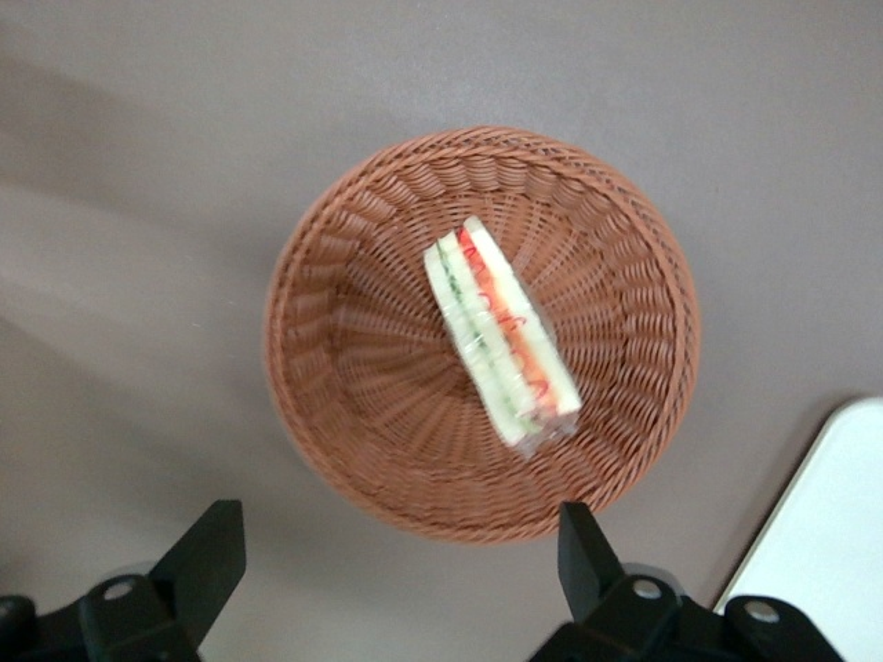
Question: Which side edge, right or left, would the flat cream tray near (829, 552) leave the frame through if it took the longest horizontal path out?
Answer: Left.

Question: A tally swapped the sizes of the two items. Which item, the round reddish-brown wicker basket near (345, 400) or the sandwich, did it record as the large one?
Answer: The sandwich.

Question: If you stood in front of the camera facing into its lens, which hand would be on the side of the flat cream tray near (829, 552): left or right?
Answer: Left.

